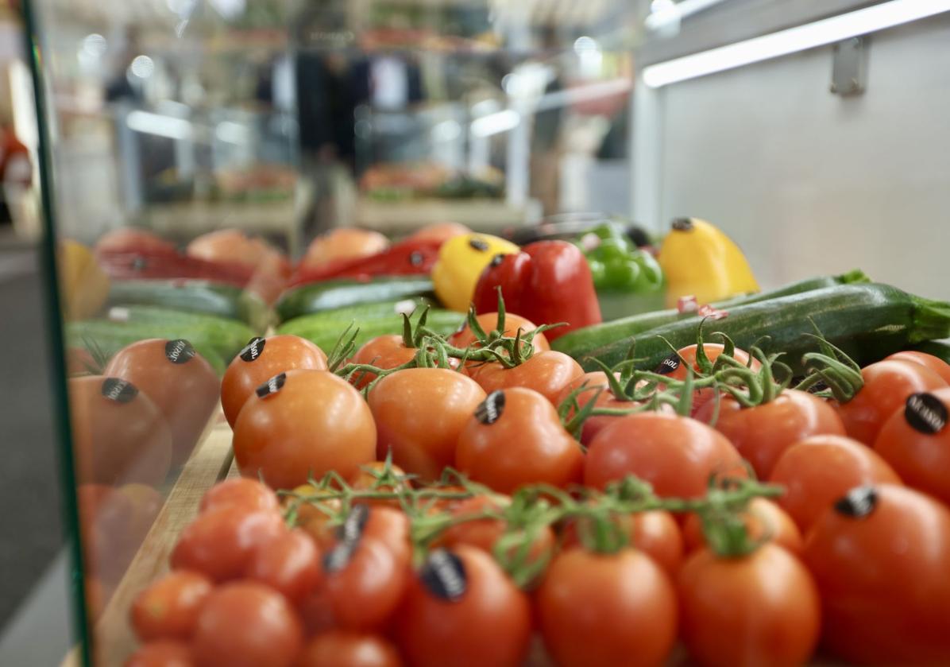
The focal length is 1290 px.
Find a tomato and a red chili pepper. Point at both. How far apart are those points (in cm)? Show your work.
Tomato: at (660, 454), depth: about 58.7 cm
Red chili pepper: at (378, 263), depth: about 122.4 cm
Offset across the image: about 21.4 cm
Depth offset = 122.4 - 58.7 = 63.7 cm
Total distance = sqrt(offset across the image^2 + depth offset^2) = sqrt(21.4^2 + 63.7^2) = 67.2 cm
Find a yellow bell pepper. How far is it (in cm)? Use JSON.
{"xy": [465, 266], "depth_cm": 107.7}
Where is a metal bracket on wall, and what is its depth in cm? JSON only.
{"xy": [849, 67], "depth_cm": 95.3}
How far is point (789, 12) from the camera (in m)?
0.988
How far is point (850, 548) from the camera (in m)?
0.557
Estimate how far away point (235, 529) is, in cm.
55.8
